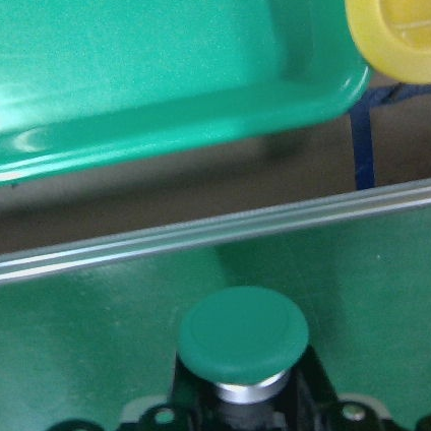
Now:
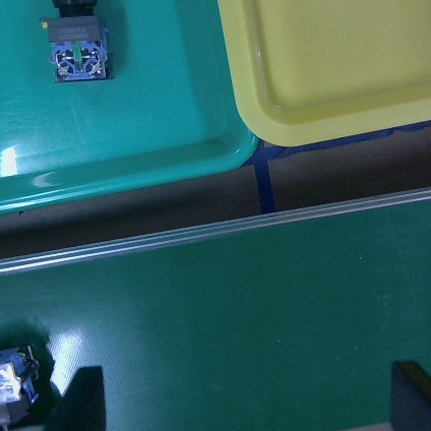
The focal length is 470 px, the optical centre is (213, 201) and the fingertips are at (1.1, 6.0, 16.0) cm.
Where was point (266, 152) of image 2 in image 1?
[369, 97]
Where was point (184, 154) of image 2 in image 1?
[256, 96]
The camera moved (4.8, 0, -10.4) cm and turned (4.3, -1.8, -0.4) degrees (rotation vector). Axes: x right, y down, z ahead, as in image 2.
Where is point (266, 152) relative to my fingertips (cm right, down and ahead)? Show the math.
Match in image 1: (369, 97)
Lens distortion: small
Corrected for the turn = (369, 97) rotated by (-4.3, 1.8, 0.4) degrees = (384, 134)
Shift in x = 384 - 266 = 118 px
Pixels from centre = 384 - 213 = 171 px
Depth = (focal length · move right - pixels from centre · move ahead) / shift = (470 · 4.8 - 171 · (-10.4)) / 118 = (2256 - (-1778.4)) / 118 = 4034.4 / 118 = 34.2 cm
Right of the camera = (x - centre x) · depth / focal length = (266 - 213) · 34.2 / 470 = 3.9 cm
Down from the camera = (y - centre y) · depth / focal length = (152 - 201) · 34.2 / 470 = -3.6 cm
From the fingertips = (right, down, depth) - fingertips = (3.9, -3.6, 34.2) - (1.1, 6.0, 16.0) = (2.8, -9.6, 18.2) cm
Between the fingers? no
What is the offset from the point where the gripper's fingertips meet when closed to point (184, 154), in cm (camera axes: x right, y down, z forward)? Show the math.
Match in image 1: (256, 96)
Lens distortion: small
Corrected for the turn = (256, 96) rotated by (-4.3, 1.8, 0.4) degrees = (271, 133)
Shift in x = 271 - 184 = 87 px
Pixels from centre = 271 - 213 = 58 px
Depth = (focal length · move right - pixels from centre · move ahead) / shift = (470 · 4.8 - 58 · (-10.4)) / 87 = (2256 - (-603.2)) / 87 = 2859.2 / 87 = 32.9 cm
Right of the camera = (x - centre x) · depth / focal length = (184 - 213) · 32.9 / 470 = -2.0 cm
Down from the camera = (y - centre y) · depth / focal length = (154 - 201) · 32.9 / 470 = -3.3 cm
From the fingertips = (right, down, depth) - fingertips = (-2.0, -3.3, 32.9) - (1.1, 6.0, 16.0) = (-3.1, -9.3, 16.9) cm
Between the fingers? no
